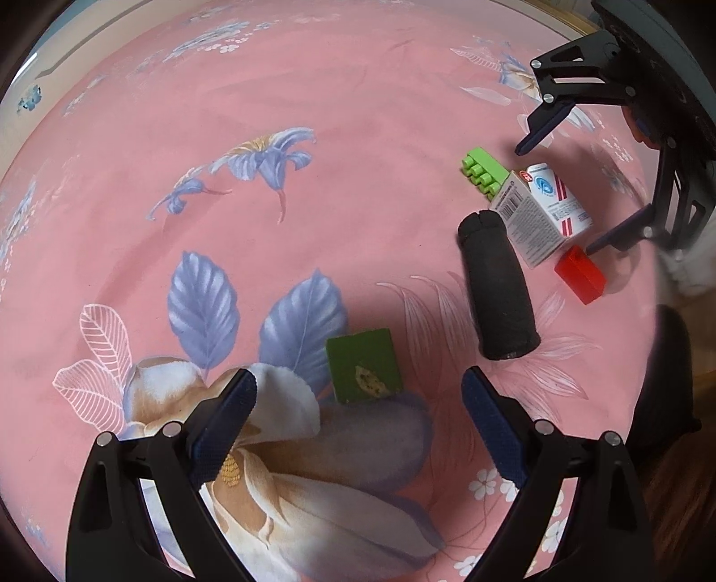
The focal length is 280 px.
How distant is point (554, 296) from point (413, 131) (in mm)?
173

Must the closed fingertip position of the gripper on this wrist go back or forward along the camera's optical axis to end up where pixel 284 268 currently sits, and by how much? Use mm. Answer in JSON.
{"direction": "forward", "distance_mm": 22}

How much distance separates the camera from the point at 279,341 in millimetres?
138

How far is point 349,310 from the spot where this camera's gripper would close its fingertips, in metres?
0.034

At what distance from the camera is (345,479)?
0.116 m

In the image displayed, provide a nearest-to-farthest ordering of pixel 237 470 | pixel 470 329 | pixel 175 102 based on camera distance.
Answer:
1. pixel 237 470
2. pixel 470 329
3. pixel 175 102

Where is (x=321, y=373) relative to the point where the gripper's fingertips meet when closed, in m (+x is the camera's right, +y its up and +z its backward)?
(-0.020, -0.004, -0.005)

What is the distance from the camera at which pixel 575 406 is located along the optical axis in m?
0.131

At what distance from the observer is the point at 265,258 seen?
0.153 m

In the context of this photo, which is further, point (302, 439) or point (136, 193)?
point (136, 193)

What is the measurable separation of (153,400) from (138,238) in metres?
0.115

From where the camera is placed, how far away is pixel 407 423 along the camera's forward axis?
128 mm

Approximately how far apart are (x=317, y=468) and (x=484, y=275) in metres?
0.133

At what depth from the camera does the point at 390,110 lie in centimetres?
20.8

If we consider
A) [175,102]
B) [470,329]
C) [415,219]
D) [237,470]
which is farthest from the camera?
[175,102]

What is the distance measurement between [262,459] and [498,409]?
113mm

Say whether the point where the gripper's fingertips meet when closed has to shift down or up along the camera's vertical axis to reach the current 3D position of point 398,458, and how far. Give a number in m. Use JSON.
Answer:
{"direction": "down", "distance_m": 0.046}

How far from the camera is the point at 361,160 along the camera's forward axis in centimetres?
18.3

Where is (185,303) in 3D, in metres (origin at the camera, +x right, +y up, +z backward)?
(-0.104, -0.004, -0.138)

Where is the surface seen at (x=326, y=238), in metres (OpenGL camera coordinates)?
(-0.021, 0.035, -0.161)

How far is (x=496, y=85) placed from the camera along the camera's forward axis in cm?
25.1

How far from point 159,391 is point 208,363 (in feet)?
0.133

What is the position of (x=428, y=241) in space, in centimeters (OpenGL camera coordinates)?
(4.2, 3.5, -16.7)

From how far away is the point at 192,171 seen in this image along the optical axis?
16.9 cm

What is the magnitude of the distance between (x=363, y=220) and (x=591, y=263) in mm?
170

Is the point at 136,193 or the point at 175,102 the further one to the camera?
the point at 175,102

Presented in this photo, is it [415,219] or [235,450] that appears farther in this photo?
[415,219]
